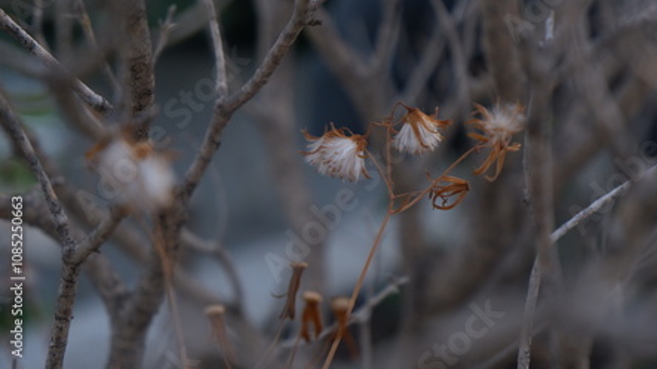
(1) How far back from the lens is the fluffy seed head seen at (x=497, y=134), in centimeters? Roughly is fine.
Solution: 26 centimeters
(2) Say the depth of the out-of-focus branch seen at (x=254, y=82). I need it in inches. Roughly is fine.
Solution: 10 inches
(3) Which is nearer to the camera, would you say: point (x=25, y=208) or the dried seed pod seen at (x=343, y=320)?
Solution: The dried seed pod seen at (x=343, y=320)
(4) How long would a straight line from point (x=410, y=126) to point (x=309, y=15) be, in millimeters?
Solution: 33 millimeters
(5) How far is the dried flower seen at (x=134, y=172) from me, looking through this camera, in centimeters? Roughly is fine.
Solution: 25 centimeters
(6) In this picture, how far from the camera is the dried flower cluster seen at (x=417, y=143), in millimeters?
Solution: 267 millimeters
